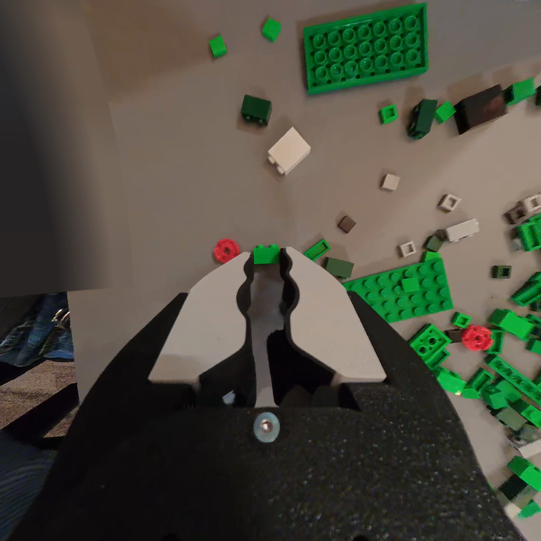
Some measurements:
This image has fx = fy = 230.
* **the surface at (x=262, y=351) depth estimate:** 15.8 cm
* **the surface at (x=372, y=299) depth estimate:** 14.2 cm
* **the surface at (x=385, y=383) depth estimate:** 6.2 cm
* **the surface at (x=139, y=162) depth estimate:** 14.8 cm
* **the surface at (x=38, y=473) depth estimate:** 15.3 cm
